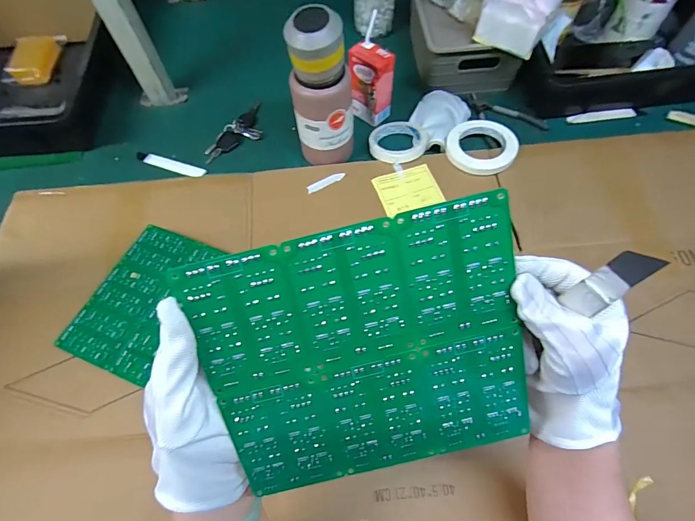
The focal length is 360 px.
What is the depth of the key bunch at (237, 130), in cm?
65.5
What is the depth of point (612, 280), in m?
0.200
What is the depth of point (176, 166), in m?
0.629
